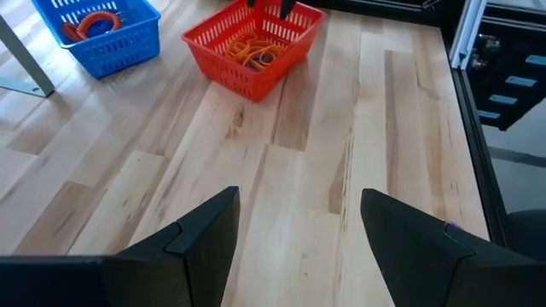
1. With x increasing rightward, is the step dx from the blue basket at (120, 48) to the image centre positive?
Yes
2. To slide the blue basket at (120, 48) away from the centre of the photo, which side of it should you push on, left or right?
Right
